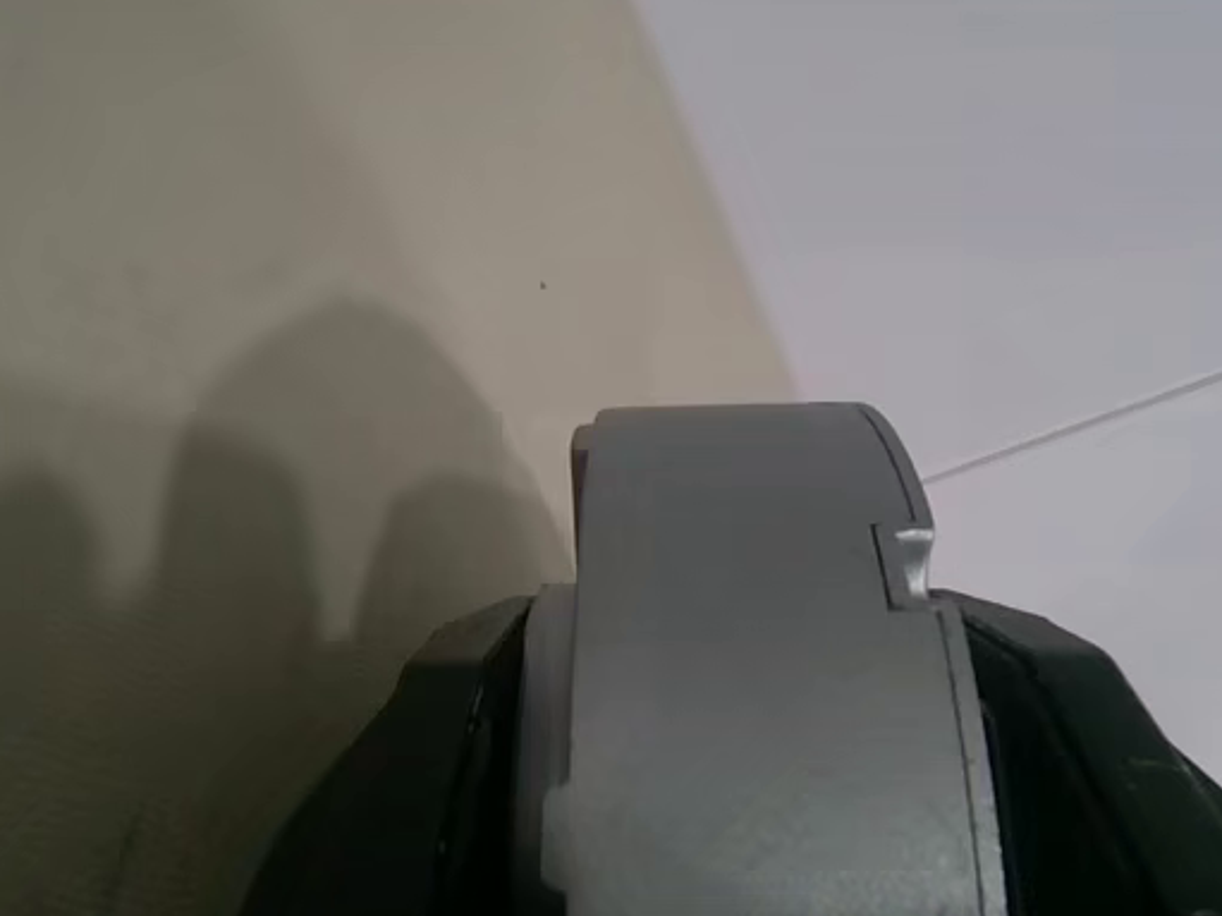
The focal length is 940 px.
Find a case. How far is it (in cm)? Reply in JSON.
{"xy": [752, 790], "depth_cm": 6.5}
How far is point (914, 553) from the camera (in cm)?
7.8
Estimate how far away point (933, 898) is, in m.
0.06
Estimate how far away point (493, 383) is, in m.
0.16
